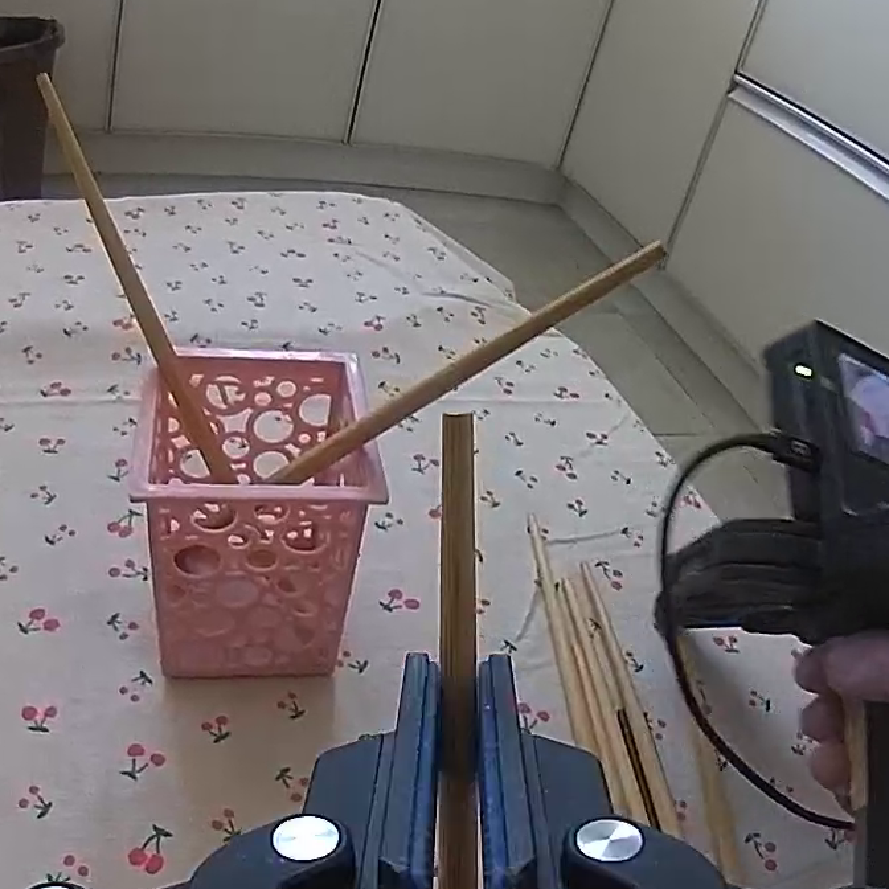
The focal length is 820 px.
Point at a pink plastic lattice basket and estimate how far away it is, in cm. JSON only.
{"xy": [253, 564], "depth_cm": 25.6}
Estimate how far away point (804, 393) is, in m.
0.262
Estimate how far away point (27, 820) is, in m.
0.228
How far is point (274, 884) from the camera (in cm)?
7.0
